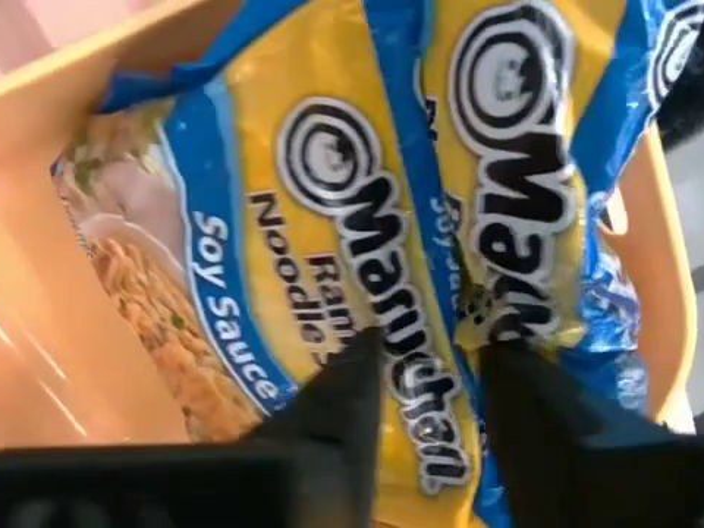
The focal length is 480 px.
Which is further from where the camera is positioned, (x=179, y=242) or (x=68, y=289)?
(x=68, y=289)

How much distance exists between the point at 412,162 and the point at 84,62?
0.077 m

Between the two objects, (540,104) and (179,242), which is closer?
(540,104)

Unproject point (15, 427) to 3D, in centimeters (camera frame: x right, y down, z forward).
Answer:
(-12.6, 6.1, 18.7)

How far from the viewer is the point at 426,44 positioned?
3.09 inches

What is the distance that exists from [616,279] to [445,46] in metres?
0.053

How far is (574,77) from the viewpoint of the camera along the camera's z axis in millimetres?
70

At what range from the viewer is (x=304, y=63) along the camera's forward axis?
0.295ft

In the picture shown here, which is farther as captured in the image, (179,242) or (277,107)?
(179,242)

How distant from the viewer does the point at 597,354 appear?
0.277 feet

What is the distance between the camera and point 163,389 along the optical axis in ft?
0.616

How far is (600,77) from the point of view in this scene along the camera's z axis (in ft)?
0.229

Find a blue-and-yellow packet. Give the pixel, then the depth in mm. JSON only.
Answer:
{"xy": [439, 314], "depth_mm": 97}

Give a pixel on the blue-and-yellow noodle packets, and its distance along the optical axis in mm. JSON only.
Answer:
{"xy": [352, 192], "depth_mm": 94}

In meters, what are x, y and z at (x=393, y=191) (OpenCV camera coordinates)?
(0.008, -0.014, 0.092)

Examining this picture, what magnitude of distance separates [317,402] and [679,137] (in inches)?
5.11

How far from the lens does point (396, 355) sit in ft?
0.339

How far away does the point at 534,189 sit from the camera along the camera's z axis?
3.00 inches

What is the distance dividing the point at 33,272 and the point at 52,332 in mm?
23
